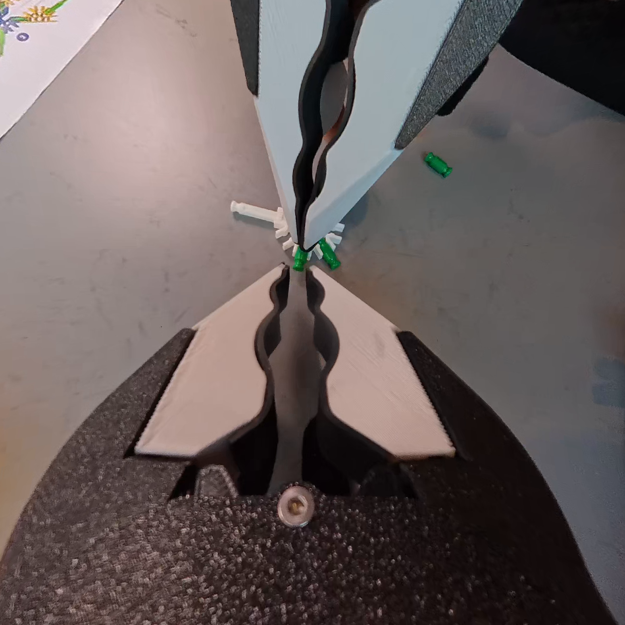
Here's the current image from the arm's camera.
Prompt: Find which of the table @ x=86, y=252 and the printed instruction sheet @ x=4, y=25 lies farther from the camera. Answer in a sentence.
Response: Ranking the table @ x=86, y=252 and the printed instruction sheet @ x=4, y=25 by depth, the farther comes out as the printed instruction sheet.

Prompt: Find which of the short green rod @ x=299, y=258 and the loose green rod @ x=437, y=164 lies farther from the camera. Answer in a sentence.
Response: Ranking the short green rod @ x=299, y=258 and the loose green rod @ x=437, y=164 by depth, the farther comes out as the loose green rod.

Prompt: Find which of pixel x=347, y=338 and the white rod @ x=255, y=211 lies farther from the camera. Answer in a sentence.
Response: Ranking pixel x=347, y=338 and the white rod @ x=255, y=211 by depth, the farther comes out as the white rod @ x=255, y=211.

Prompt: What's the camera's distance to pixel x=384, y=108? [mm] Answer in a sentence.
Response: Measured from the camera, pixel x=384, y=108 is 104 mm away.

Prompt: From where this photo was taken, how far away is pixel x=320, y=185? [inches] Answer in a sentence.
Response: The camera sees pixel x=320, y=185 at a depth of 5.1 in.

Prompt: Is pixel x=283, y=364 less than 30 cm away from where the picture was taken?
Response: yes

